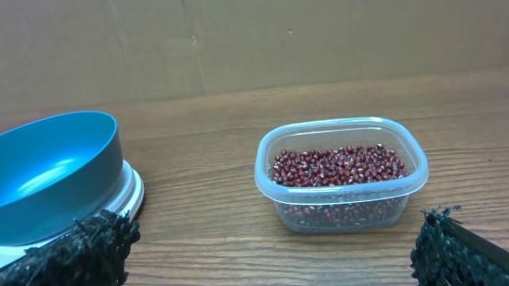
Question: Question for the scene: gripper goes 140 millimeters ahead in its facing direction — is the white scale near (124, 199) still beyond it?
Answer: yep

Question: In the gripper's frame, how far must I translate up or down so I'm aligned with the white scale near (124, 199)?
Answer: down by 14.8 centimeters

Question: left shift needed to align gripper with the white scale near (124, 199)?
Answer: yep

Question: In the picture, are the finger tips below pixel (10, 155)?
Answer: yep

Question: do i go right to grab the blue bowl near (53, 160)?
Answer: nope

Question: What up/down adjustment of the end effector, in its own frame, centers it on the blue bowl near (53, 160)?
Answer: down by 13.0 centimeters

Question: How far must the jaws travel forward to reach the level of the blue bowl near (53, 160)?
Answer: 24.0 centimeters

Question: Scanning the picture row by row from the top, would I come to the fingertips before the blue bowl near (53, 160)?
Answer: nope

